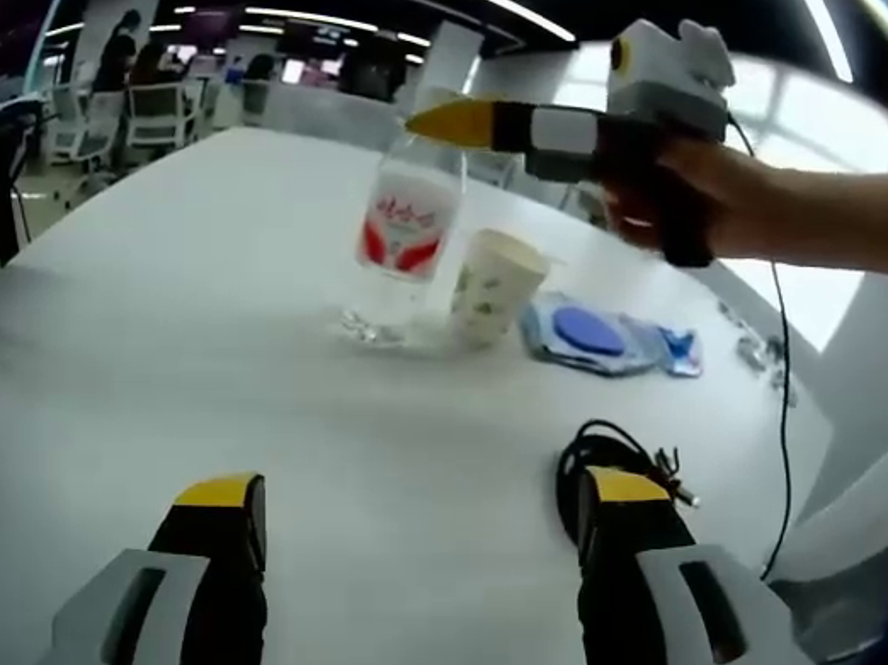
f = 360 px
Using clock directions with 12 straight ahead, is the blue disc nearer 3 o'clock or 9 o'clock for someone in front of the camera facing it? 9 o'clock
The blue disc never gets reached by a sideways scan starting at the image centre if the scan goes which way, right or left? Left
